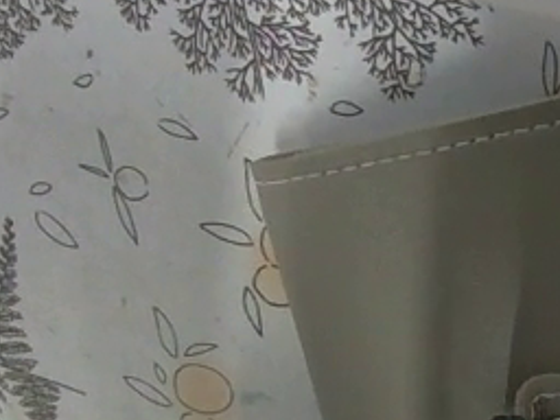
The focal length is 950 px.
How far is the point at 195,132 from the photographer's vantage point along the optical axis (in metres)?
0.18

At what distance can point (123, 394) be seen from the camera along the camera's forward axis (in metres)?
0.20

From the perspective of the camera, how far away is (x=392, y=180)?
157 millimetres

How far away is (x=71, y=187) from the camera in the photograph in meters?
0.20

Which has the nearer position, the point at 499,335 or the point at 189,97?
the point at 499,335

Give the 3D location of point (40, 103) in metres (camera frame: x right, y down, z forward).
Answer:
(-0.042, -0.019, 0.193)

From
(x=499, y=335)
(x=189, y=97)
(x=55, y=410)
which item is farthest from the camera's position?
(x=55, y=410)

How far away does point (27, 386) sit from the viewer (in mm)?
214

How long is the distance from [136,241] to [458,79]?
0.07 metres

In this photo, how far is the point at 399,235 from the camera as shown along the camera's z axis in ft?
0.52

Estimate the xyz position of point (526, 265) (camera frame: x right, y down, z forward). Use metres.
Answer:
(0.039, 0.008, 0.148)

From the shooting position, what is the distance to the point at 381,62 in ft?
0.53

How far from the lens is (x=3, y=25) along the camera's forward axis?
0.630 ft

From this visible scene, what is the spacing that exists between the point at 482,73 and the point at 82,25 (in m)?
0.07

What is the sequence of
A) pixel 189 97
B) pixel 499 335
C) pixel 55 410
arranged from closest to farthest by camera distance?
pixel 499 335 → pixel 189 97 → pixel 55 410

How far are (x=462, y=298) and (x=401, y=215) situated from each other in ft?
0.06

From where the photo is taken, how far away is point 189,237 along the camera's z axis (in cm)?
18.6

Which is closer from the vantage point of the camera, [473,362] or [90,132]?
[473,362]

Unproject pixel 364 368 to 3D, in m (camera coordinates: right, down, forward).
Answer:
(0.015, 0.028, 0.169)

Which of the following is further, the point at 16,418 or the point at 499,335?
the point at 16,418

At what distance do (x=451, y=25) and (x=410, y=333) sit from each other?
52 mm

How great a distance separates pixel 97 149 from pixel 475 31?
0.248 feet
